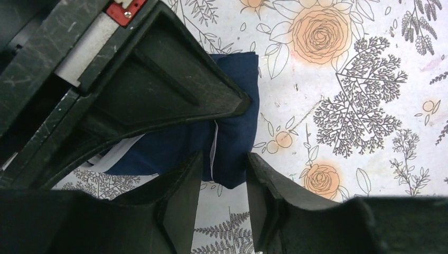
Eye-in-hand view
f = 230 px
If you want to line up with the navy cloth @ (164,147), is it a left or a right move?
left
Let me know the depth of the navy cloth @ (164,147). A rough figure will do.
17 centimetres
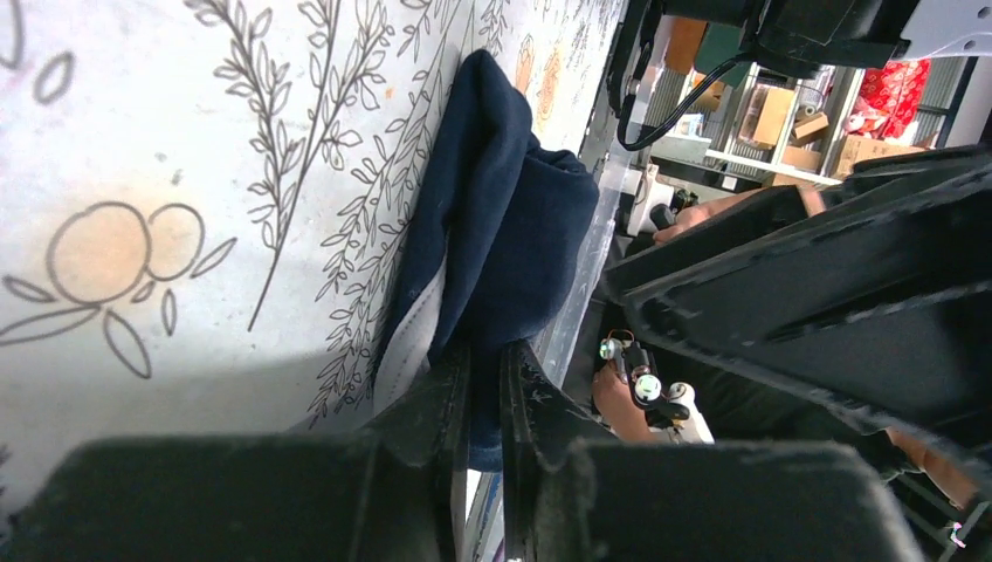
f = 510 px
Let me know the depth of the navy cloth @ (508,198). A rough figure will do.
12 centimetres
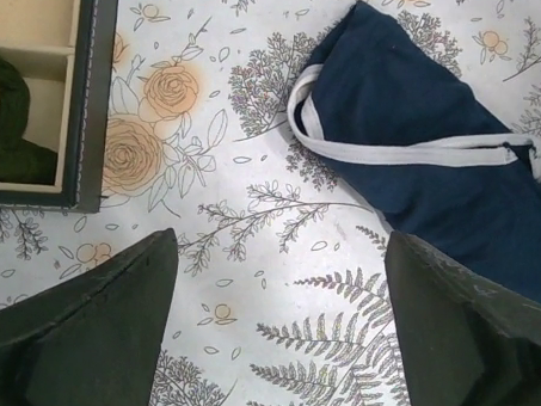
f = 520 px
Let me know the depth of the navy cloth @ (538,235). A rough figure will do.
26 centimetres
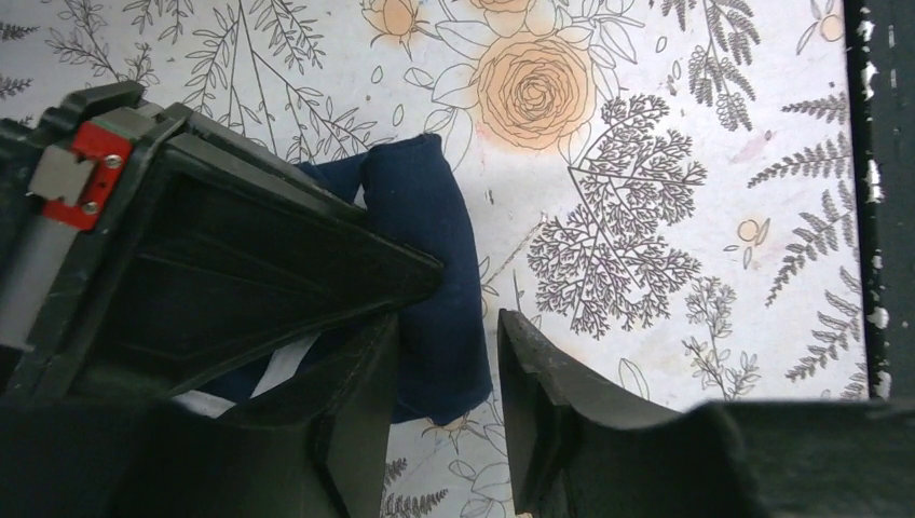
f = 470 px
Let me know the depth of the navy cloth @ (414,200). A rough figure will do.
14 centimetres
